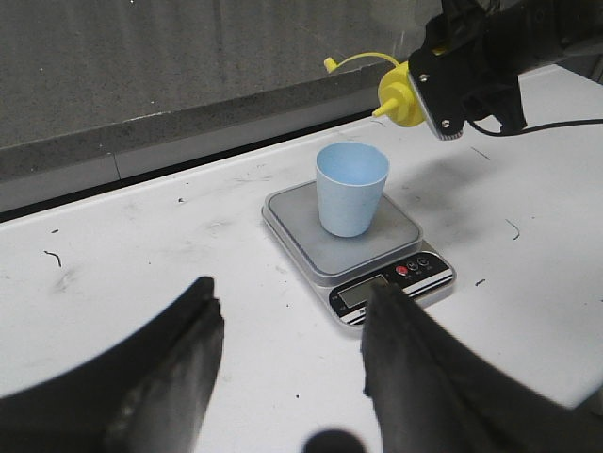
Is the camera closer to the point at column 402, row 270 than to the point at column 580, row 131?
Yes
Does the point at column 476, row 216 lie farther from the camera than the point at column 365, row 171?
Yes
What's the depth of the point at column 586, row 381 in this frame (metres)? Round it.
Roughly 0.42 m
